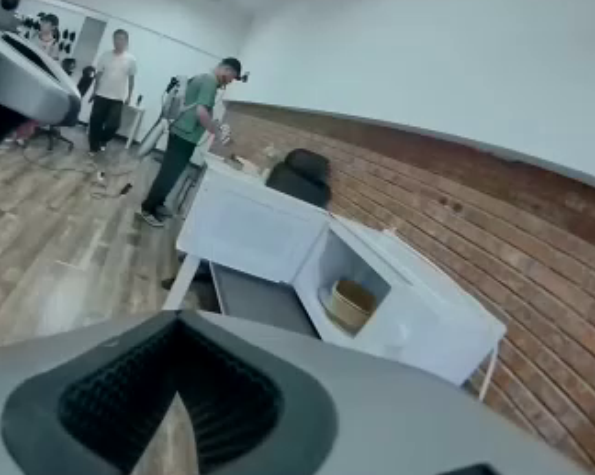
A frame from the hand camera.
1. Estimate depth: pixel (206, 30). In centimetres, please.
371.0 cm.
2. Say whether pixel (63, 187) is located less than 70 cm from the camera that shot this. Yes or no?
No.
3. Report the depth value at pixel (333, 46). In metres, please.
1.813 m.
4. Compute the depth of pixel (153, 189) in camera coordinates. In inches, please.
82.4 in.
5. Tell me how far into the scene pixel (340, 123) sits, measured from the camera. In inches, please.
71.4 in.
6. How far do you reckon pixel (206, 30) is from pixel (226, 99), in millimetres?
1361 mm.
